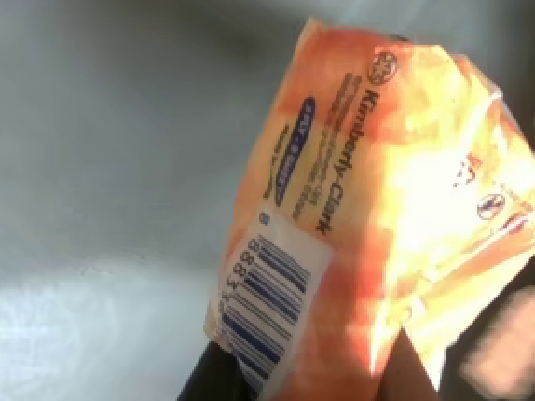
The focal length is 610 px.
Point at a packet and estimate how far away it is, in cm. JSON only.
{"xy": [397, 189], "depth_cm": 6.8}
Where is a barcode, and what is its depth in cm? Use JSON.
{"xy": [261, 316], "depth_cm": 7.2}
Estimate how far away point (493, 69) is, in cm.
16.9
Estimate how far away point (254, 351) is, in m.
0.071
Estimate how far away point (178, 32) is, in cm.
14.4
